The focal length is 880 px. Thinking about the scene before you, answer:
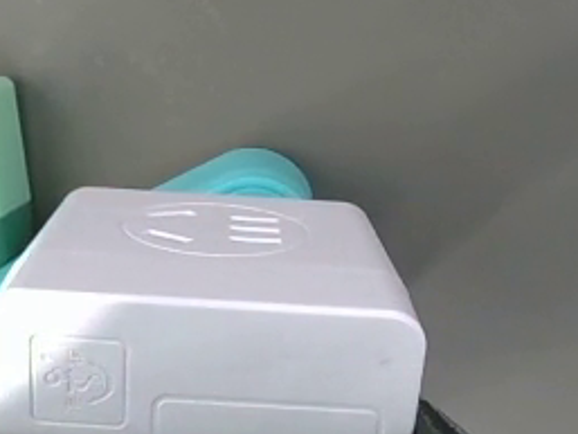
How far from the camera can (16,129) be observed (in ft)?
0.72

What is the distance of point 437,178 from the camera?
21.8cm

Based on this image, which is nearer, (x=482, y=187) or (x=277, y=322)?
(x=277, y=322)

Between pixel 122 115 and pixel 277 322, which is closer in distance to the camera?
pixel 277 322

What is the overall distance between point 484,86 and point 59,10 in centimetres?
10.5

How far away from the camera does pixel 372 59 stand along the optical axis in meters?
0.21

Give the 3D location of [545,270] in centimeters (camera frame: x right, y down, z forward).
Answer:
(6.2, 1.3, 21.9)

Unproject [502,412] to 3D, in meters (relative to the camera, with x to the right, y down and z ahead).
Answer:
(0.055, 0.051, 0.228)

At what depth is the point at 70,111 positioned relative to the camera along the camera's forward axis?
0.23 metres

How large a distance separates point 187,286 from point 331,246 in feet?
0.10

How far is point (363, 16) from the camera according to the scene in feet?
0.69

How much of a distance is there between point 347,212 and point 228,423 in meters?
0.06

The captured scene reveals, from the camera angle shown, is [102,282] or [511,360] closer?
[102,282]

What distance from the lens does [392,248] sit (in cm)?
22.3

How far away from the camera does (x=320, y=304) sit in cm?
11.6

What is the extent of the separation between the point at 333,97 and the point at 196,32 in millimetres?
37

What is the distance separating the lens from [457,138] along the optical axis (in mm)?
215

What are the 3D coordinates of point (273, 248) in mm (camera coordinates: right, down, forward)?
(-3, 5, 136)

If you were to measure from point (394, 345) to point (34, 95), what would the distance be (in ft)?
0.48

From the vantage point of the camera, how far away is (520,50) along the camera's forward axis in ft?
0.69

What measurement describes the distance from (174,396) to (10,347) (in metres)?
0.02
